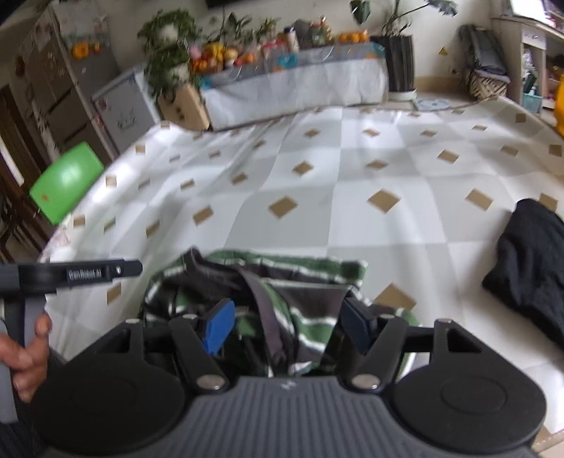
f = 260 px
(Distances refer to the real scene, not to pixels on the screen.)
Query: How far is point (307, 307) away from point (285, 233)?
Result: 180 millimeters
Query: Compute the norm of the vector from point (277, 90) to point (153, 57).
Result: 951 millimeters
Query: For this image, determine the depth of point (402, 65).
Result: 1257 millimeters
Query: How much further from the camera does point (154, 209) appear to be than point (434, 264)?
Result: 335 millimeters
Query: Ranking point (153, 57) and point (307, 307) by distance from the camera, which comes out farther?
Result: Point (153, 57)
